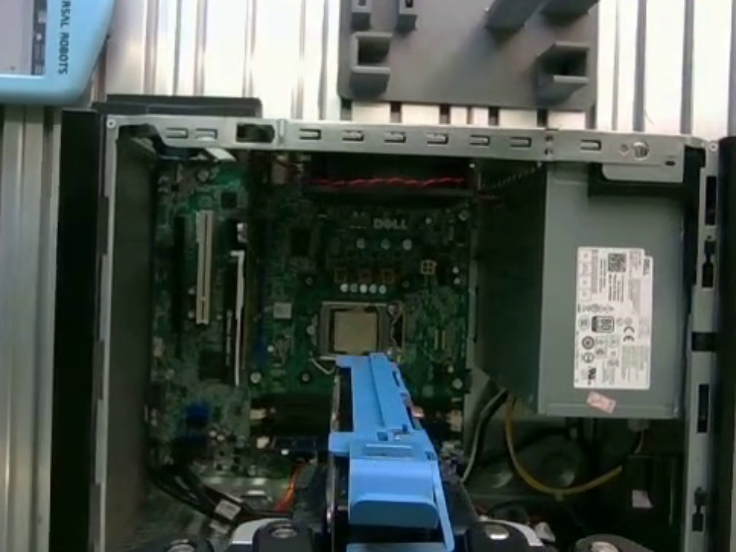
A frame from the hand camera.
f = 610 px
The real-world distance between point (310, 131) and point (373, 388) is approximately 0.152 m.
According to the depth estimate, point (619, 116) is 0.494 m from the camera.
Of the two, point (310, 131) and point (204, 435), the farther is point (204, 435).
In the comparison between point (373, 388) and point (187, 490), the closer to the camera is point (373, 388).
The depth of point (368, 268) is 0.467 m.
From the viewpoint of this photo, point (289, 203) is 0.463 m away.
